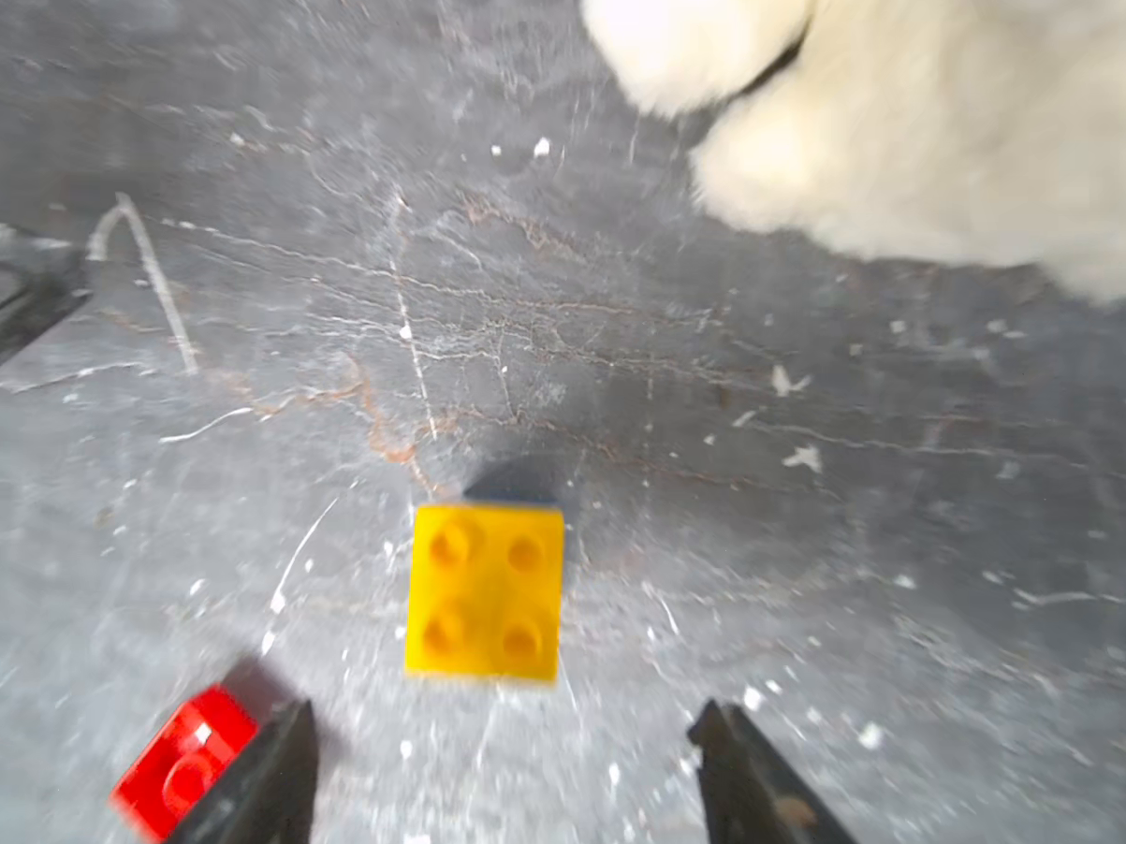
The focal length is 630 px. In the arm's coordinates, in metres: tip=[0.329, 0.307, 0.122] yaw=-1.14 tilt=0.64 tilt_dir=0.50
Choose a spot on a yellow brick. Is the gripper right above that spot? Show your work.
Yellow brick: pixel (487, 595)
Spot straight below the gripper: (528, 671)
Error right in the image ≈ -0.008 m
Error up in the image ≈ 0.014 m
Image right, in the arm's axes = (cos(yaw), sin(yaw)) = (cos(-1.14), sin(-1.14)) = (0.418, -0.909)
Image up, in the arm's axes = (-sin(yaw), cos(yaw)) = (0.909, 0.418)
Move = error right × image right + error up × image up = -0.008 × (0.418, -0.909) + 0.014 × (0.909, 0.418) = (0.009, 0.013) m
New position = tip + move = (0.329, 0.307) + (0.009, 0.013) = (0.338, 0.320) m
Distance to move = √(0.009² + 0.013²) = 0.016 m
Lined up (within 0.02 m)? 0.016 < 0.02, so yes
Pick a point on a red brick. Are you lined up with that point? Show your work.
Red brick: pixel (182, 762)
Spot straight below the gripper: (528, 671)
Error right in the image ≈ -0.102 m
Error up in the image ≈ -0.040 m
Image right, in the arm's axes = (cos(yaw), sin(yaw)) = (cos(-1.14), sin(-1.14)) = (0.418, -0.909)
Image up, in the arm's axes = (-sin(yaw), cos(yaw)) = (0.909, 0.418)
Move = error right × image right + error up × image up = -0.102 × (0.418, -0.909) + (-0.040) × (0.909, 0.418) = (-0.079, 0.076) m
New position = tip + move = (0.329, 0.307) + (-0.079, 0.076) = (0.250, 0.383) m
Distance to move = √((-0.079)² + 0.076²) = 0.110 m
Lined up (within 0.02 m)? 0.110 ≥ 0.02, so no
